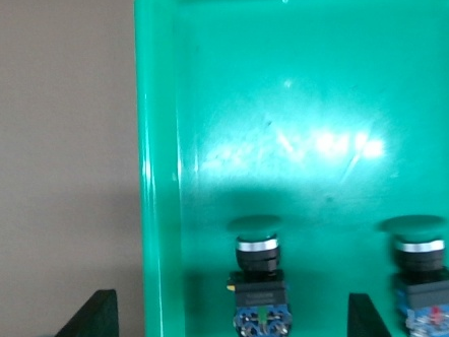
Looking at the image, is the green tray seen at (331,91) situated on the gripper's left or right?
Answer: right
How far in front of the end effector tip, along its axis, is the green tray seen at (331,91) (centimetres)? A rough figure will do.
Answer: 13
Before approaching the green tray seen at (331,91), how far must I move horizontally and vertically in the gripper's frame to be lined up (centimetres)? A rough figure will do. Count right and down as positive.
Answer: [6, -9]
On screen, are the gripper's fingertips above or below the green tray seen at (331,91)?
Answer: below
